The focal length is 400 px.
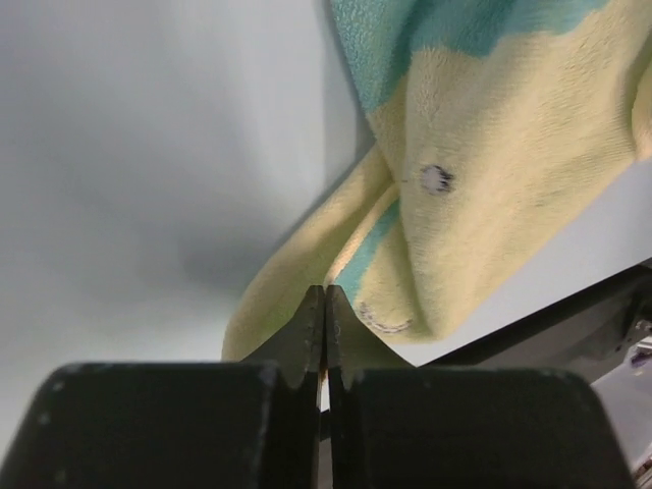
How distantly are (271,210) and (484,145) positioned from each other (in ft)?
0.251

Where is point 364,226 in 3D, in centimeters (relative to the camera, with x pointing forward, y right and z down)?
(15.9, 1.5, -0.7)

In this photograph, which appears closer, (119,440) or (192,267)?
(119,440)

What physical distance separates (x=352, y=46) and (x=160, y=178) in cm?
7.4

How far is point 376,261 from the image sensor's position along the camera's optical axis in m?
0.168

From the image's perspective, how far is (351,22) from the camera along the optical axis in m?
0.124

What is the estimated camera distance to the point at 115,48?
0.332 feet

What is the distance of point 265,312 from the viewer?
155 mm

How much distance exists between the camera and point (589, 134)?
0.603 feet

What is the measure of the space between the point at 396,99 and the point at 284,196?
0.174ft

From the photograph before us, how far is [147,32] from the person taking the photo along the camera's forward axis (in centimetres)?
10.4

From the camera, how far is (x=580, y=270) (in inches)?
11.35

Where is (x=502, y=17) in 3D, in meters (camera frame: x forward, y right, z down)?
(0.121, 0.055, -0.070)

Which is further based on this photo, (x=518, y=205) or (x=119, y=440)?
(x=518, y=205)

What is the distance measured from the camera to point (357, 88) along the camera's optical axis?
0.460 feet

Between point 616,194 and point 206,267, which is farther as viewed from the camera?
point 616,194

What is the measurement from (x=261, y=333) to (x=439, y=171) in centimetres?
9.1
